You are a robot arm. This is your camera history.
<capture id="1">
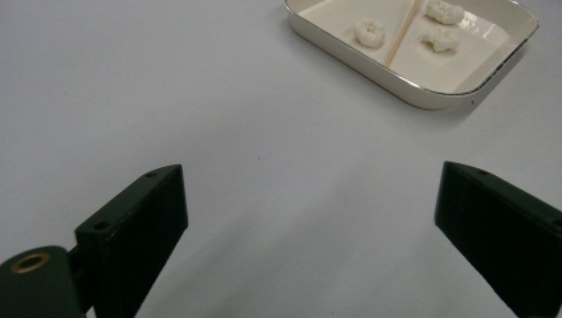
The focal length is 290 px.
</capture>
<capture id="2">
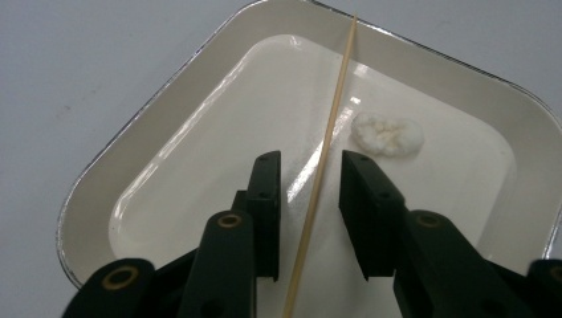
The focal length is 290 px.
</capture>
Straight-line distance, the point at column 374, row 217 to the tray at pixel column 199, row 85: 10.0 cm.
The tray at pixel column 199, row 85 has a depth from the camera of 13.4 cm.
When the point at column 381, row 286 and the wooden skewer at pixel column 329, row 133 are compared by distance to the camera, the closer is the point at column 381, row 286.
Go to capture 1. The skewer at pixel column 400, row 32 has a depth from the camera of 22.1 cm.
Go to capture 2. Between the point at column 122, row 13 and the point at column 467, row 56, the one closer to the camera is the point at column 467, row 56.
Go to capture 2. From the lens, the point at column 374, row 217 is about 7.1 cm away.
